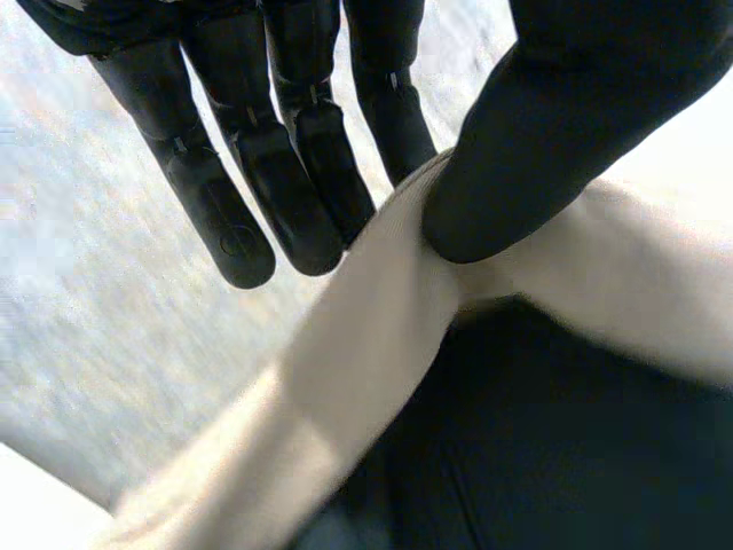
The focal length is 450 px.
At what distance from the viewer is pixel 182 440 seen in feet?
1.59

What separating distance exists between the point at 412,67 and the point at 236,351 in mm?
399

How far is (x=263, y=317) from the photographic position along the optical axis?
505 mm

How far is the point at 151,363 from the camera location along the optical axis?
0.47m

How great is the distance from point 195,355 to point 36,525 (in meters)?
0.19

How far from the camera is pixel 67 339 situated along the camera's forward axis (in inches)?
17.74

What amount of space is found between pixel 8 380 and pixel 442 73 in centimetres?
58.5

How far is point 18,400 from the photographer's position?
440 mm

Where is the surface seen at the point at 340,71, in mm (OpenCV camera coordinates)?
(-32, -243, 524)

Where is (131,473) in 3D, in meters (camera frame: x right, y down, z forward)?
(-0.249, 0.206, 0.470)

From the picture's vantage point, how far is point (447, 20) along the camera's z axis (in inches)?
22.09

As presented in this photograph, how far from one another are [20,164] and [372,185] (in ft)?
1.19

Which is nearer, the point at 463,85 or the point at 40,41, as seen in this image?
the point at 40,41

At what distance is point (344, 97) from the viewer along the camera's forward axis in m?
0.53

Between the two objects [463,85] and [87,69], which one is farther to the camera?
[463,85]

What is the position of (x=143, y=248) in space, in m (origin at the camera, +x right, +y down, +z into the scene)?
(-0.235, -0.032, 0.469)

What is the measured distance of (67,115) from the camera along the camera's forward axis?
0.45 m

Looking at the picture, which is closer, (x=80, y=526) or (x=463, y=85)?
(x=80, y=526)

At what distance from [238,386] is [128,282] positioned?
0.16 m

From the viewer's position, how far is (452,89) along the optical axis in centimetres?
56.5

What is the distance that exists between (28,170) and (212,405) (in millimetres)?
300
